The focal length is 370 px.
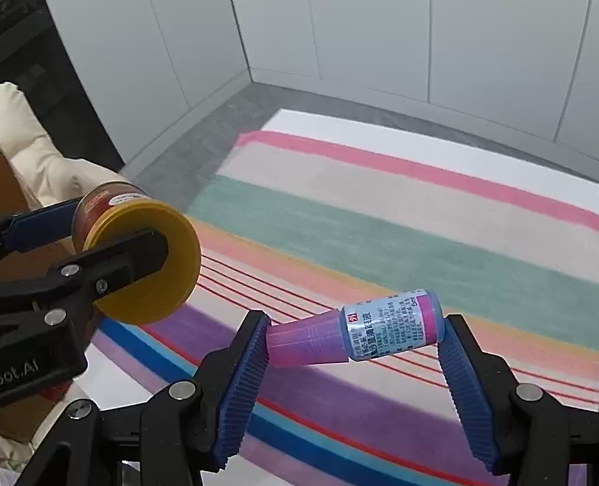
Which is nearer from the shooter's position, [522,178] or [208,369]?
[208,369]

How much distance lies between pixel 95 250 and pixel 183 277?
0.047 meters

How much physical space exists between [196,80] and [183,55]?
0.136 m

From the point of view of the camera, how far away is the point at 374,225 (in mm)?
426

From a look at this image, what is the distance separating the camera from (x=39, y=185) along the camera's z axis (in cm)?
60.0

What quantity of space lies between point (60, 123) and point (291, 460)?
125.4cm

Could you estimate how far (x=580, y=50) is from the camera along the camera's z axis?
0.669 metres

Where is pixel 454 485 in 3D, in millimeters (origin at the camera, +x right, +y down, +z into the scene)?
(123, 211, 241)

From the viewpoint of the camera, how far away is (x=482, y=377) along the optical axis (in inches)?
2.87

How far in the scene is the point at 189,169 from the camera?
4.377 feet

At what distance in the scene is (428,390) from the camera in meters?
0.300

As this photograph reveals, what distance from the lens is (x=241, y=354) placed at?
0.304ft

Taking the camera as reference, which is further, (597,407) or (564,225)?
(564,225)

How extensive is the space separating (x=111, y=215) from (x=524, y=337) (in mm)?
357

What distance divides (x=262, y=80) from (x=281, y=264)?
4.756 feet

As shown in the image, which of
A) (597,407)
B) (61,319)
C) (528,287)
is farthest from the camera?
(528,287)

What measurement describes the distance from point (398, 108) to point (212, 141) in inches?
29.39

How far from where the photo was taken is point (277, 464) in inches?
11.29

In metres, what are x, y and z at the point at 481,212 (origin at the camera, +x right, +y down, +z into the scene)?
(0.220, -0.036, 0.403)

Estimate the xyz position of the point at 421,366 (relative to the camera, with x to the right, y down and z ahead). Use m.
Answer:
(0.112, 0.118, 0.316)

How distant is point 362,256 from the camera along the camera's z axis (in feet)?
1.324

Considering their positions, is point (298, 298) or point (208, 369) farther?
point (298, 298)

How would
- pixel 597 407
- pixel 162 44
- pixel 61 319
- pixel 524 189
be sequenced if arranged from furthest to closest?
pixel 162 44 > pixel 524 189 > pixel 597 407 > pixel 61 319
